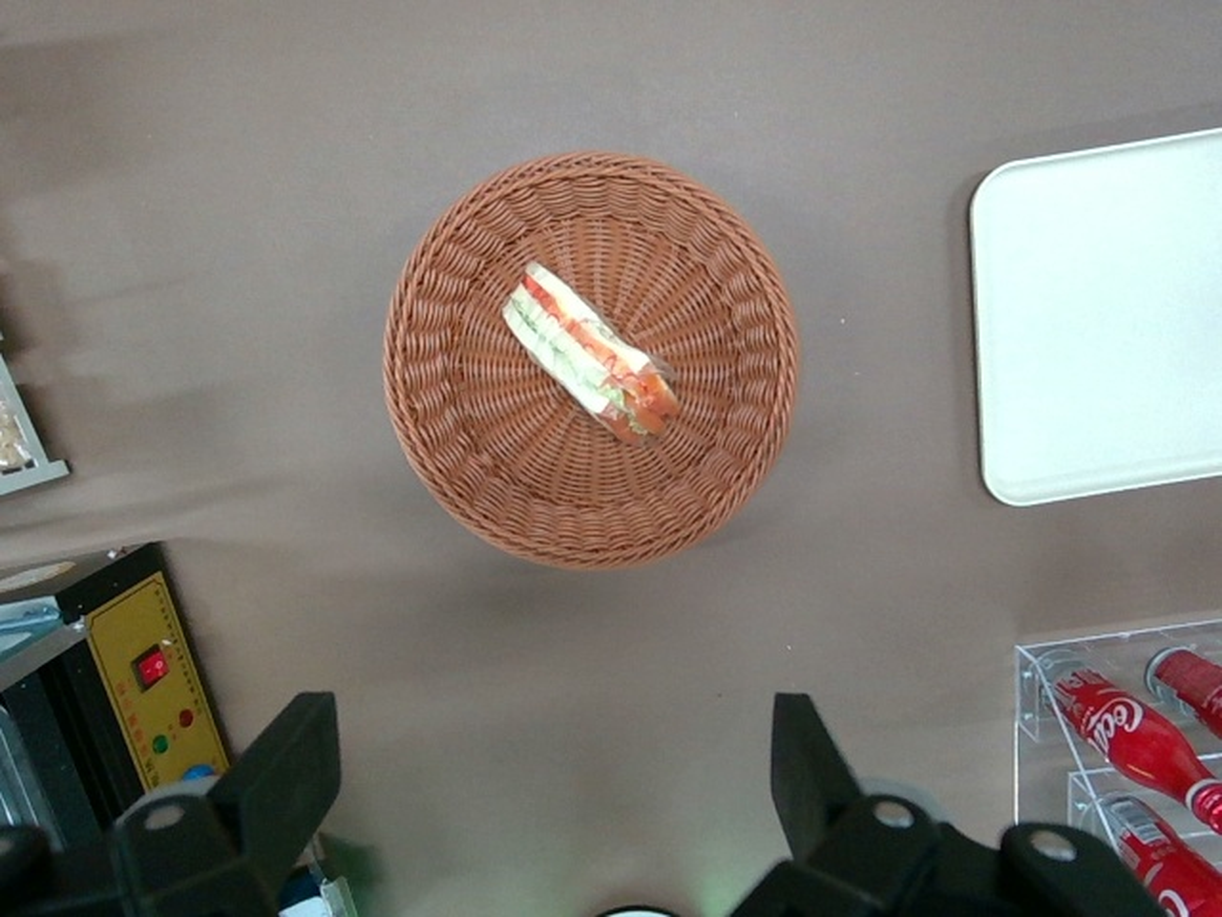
Question: Answer with the object that is smaller in real life, the sandwich @ x=587, y=352 or the round reddish-brown wicker basket @ x=440, y=440.
Answer: sandwich

Question: If the robot picked up the sandwich @ x=587, y=352, would it need to carry it left or right to reach the cream tray @ x=1098, y=316?
Answer: right

Question: Look at the cream tray @ x=1098, y=316: is the round reddish-brown wicker basket @ x=440, y=440 to its left or its right in the photo?
Answer: left

